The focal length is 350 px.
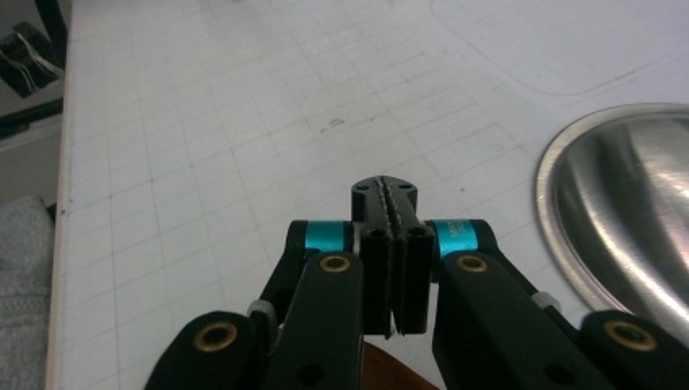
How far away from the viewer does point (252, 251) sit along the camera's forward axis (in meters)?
0.169

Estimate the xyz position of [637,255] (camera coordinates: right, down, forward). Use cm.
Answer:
(11.9, 2.5, 14.2)

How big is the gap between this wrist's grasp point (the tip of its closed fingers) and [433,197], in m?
0.071

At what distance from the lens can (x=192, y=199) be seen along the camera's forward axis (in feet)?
0.624

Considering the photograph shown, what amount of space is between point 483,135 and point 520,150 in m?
0.021

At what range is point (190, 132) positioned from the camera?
220 millimetres

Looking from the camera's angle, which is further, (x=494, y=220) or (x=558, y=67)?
(x=558, y=67)

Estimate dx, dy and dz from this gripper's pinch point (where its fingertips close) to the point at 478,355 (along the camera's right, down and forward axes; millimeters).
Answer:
(12, 19, -57)

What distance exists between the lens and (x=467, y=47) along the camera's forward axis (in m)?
0.240

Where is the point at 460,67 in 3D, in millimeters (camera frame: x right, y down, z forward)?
(76, -83, 228)

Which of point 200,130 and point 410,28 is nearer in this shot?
point 200,130

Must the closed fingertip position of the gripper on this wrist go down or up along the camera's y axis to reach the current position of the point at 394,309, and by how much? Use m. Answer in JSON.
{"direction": "down", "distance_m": 0.020}

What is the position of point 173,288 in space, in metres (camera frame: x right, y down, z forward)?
(-0.079, 0.044, 0.163)

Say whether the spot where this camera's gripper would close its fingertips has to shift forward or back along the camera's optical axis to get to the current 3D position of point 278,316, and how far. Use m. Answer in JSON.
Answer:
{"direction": "back", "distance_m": 0.041}

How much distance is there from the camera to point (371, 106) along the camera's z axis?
0.216m

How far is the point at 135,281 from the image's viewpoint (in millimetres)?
167

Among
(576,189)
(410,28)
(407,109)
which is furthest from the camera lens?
(410,28)

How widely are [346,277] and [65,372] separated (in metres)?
0.155

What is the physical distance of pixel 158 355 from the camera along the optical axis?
14.6 centimetres

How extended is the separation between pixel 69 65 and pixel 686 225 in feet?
1.346

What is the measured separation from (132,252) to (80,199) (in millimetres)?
57

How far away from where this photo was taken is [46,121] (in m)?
1.397

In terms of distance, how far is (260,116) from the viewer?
221 millimetres

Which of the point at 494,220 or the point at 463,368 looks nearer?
the point at 463,368

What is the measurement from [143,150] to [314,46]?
0.138 meters

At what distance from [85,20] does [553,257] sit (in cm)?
42.2

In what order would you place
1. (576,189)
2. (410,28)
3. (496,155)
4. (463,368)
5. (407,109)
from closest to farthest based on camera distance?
(463,368)
(576,189)
(496,155)
(407,109)
(410,28)
